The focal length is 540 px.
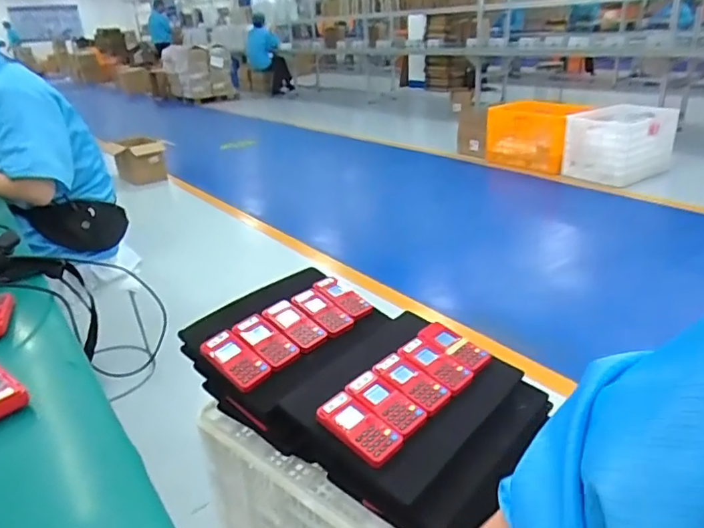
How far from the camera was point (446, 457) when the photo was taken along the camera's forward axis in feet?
2.533

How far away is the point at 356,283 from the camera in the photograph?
240.7 cm

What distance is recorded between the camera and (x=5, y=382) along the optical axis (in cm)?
56.9

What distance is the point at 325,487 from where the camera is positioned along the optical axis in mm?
885

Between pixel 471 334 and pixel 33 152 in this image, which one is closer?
pixel 33 152

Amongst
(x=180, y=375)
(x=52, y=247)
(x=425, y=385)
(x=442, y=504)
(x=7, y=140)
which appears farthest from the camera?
(x=180, y=375)

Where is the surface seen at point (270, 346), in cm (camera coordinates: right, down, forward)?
(-14.0, 14.4, 92.9)

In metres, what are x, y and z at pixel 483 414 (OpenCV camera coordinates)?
(0.208, 0.236, 0.839)

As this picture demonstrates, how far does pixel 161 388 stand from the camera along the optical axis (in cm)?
171.3

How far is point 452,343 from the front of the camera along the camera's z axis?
3.051 feet

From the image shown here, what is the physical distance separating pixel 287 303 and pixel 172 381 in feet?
2.950

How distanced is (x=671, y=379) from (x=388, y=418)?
0.608 meters

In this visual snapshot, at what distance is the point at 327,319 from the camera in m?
1.001

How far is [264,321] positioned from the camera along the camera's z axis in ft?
3.191

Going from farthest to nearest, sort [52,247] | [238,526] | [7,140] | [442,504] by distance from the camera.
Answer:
[52,247], [7,140], [238,526], [442,504]

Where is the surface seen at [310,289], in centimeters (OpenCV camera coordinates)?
(-8.3, 5.1, 108.3)

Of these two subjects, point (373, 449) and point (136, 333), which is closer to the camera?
point (373, 449)

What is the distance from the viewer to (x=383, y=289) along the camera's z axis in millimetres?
2339

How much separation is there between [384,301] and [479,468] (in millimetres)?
1524

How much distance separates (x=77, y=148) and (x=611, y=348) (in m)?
2.036

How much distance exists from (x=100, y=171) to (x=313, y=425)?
109.9 cm

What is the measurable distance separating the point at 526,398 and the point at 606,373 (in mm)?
678

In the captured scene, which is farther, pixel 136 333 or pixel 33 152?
pixel 136 333
